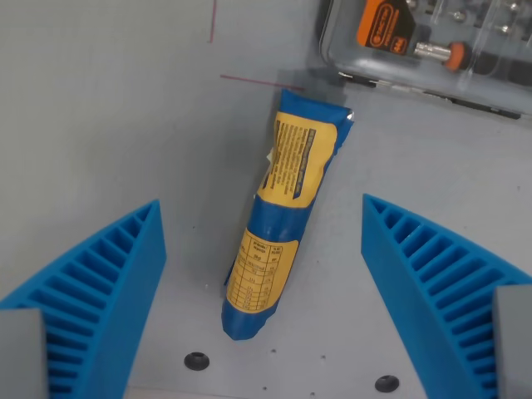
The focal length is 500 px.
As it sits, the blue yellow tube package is 1.5 inches tall.
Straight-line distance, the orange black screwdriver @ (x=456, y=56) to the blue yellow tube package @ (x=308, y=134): 3.1 inches.
